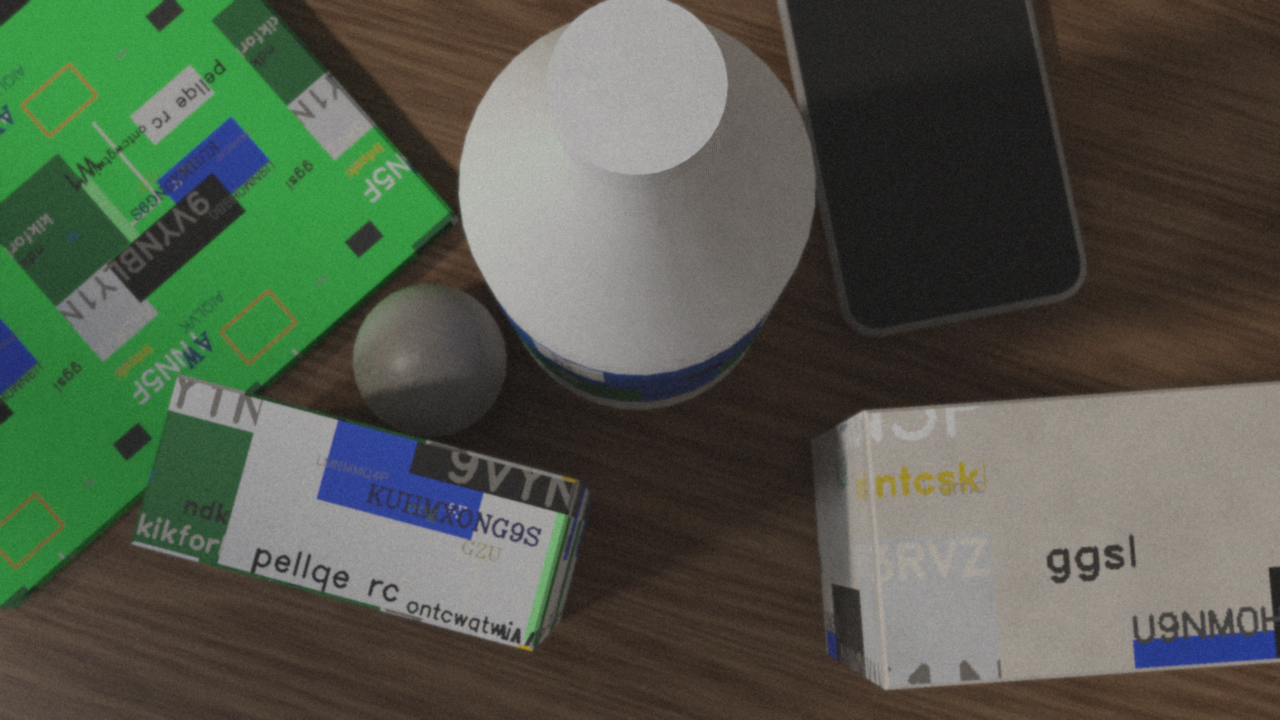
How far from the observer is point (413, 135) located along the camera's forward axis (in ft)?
2.31

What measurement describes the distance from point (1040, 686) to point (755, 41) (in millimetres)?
204

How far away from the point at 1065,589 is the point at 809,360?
0.18 meters

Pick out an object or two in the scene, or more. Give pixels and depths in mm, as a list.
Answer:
- box (362, 514): 519 mm

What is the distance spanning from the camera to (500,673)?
69.2 centimetres

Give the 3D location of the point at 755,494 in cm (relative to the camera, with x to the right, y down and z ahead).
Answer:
(3.3, 3.9, 69.6)

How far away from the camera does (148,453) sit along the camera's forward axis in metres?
0.68

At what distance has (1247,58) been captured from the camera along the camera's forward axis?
705 mm

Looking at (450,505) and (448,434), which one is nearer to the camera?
(450,505)

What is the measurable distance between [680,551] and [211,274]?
0.15 m

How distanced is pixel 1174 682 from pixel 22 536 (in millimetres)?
330

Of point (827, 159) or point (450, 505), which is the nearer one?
point (450, 505)

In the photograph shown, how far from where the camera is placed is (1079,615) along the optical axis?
0.53 m

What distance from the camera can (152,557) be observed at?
2.277 feet

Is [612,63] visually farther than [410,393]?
No

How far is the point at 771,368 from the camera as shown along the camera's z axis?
2.291 feet

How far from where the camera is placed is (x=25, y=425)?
26.94 inches

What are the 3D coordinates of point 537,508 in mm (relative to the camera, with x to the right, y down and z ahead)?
(-22, 32, 519)
